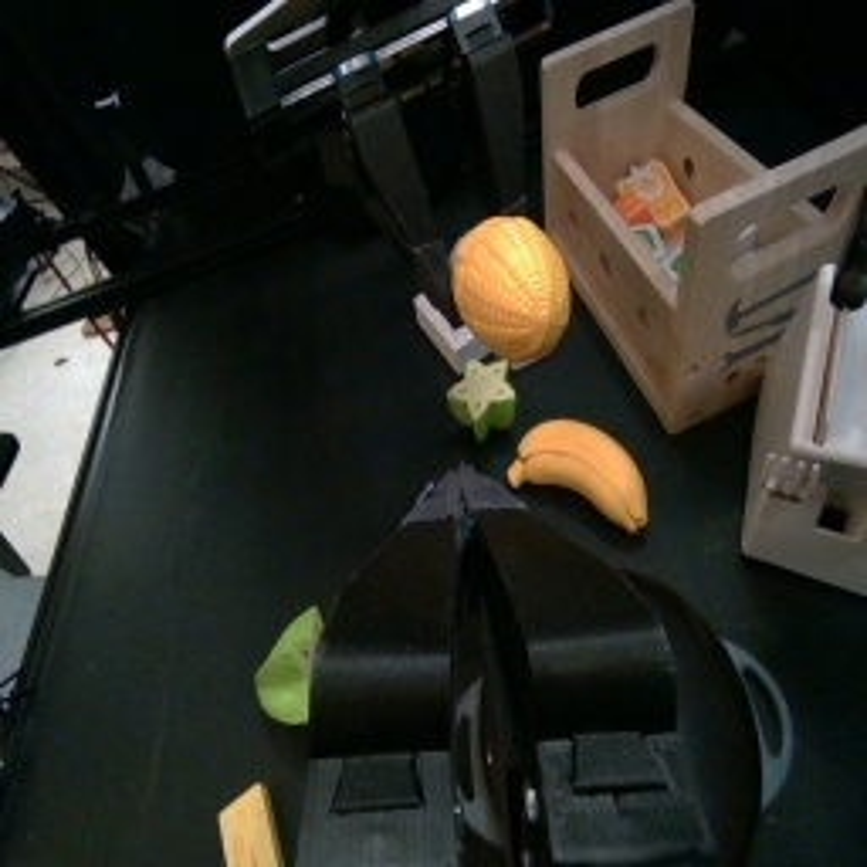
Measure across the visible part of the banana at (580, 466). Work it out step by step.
Real span ≈ 8.2 cm
Endpoints: (522, 444), (646, 491)
Span in pixels = sqrt((646 - 522)^2 + (491 - 444)^2) = 133 px
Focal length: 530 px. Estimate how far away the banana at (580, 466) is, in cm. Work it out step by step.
Depth = focal length * real span / span in pixels = 530 * 8.2 / 133 = 32.7 cm
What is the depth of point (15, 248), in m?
0.66
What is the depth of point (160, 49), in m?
0.61
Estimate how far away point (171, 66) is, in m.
0.62
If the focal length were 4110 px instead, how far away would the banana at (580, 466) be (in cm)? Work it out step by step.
Depth = focal length * real span / span in pixels = 4110 * 8.2 / 133 = 253.4 cm
